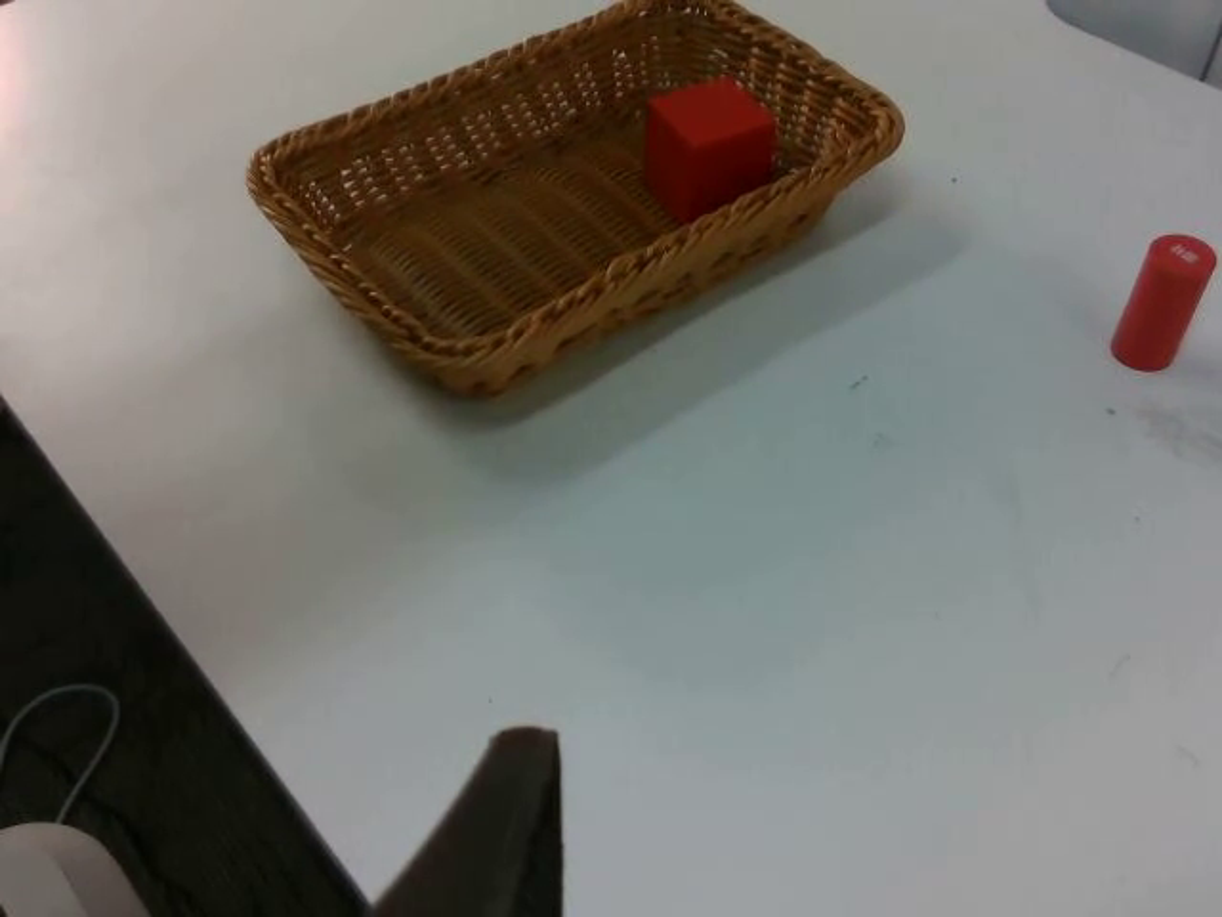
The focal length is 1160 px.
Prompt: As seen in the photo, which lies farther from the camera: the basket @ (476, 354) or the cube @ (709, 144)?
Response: the cube

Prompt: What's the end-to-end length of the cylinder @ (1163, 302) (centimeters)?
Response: 6.6 cm

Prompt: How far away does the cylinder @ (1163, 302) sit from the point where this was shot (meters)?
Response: 0.524 m

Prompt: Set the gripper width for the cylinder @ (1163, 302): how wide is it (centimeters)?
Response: 2.7 cm

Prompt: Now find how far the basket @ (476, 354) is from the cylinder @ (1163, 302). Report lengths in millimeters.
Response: 306 mm

